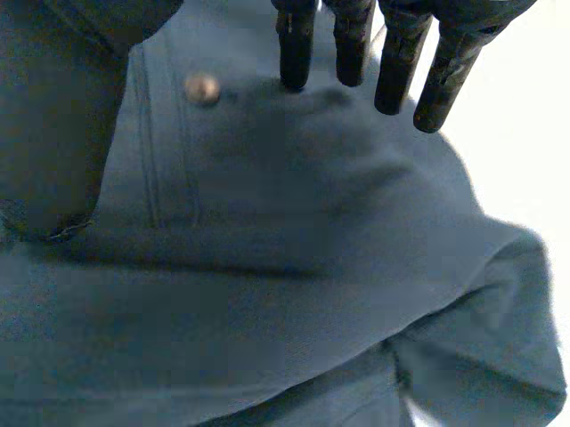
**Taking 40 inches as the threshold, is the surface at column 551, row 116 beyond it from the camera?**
No.

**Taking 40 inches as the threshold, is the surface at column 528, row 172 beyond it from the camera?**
No.

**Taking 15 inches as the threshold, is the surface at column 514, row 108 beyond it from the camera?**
Yes.

